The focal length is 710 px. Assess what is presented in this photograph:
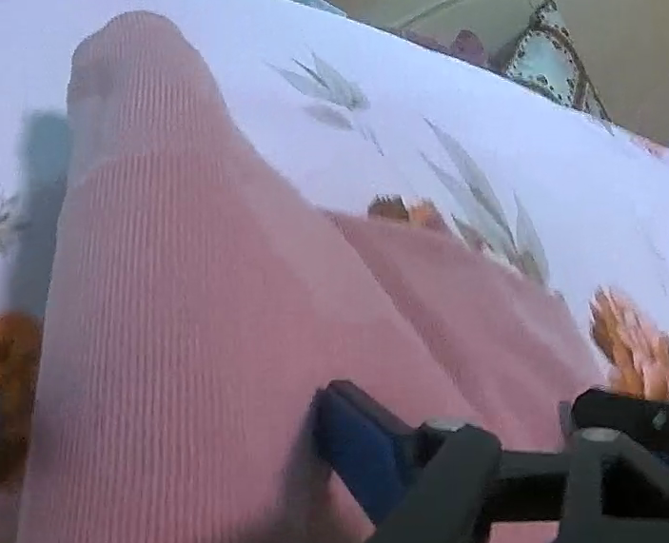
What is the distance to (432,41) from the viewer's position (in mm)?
1439

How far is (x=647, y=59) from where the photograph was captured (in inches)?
63.15

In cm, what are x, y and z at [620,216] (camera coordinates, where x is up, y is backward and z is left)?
(3.9, -53.1, -23.1)

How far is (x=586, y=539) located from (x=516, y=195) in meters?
0.38

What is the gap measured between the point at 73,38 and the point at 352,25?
0.769ft

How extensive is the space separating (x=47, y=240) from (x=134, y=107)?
0.06 metres

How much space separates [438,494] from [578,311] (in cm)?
32.8

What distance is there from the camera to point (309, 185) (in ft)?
1.06

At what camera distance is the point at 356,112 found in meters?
0.38

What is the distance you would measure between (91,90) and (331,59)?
0.24 meters

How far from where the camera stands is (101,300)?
0.15 m

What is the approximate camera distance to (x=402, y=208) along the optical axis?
0.36 meters

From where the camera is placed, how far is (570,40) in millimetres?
1460

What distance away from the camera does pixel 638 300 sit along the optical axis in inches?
17.71

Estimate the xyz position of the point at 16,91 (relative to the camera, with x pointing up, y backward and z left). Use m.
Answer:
(0.072, -0.256, 0.125)

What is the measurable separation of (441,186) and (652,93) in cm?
156.8

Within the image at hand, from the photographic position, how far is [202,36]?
361 millimetres

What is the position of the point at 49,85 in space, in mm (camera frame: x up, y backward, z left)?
(78, -270, 117)
